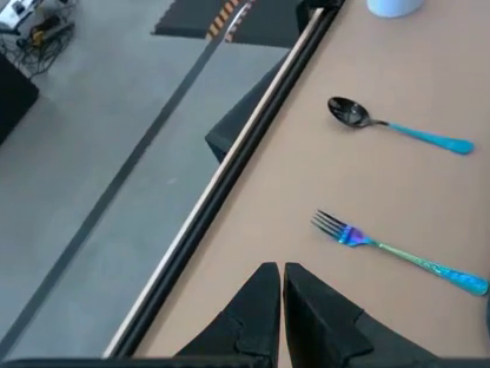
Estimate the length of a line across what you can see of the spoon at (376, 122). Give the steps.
Real span ≈ 19.2 cm
Endpoints: (329, 105), (464, 154)
Span in pixels = √((464 − 329)² + (154 − 105)²) = 144 px
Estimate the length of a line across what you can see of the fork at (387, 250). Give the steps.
Real span ≈ 21.3 cm
Endpoints: (312, 219), (486, 292)
Span in pixels = √((486 − 312)² + (292 − 219)²) = 189 px
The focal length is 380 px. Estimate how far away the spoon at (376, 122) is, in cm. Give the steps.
Distance = focal length × real span / span in pixels = 380 × 19.2 / 144 = 50.7 cm
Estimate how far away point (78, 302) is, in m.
1.65
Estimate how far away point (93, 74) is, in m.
2.52
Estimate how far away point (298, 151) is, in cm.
57.4
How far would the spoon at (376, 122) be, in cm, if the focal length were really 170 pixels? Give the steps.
Distance = focal length × real span / span in pixels = 170 × 19.2 / 144 = 22.7 cm
